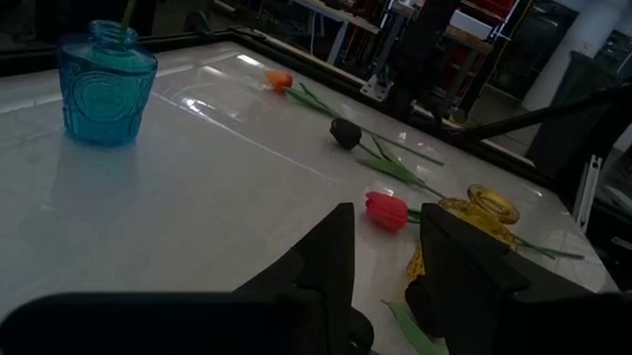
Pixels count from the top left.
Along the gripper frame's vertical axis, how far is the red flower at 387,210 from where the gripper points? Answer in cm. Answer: 12.0cm down.
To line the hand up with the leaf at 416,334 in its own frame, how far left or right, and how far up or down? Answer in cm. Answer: 3.4cm to the right and 15.8cm down.
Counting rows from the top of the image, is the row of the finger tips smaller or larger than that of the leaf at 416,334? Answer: Smaller.
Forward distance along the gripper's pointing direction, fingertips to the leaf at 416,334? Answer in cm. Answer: 10.9cm.
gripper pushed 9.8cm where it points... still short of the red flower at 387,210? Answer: Yes.
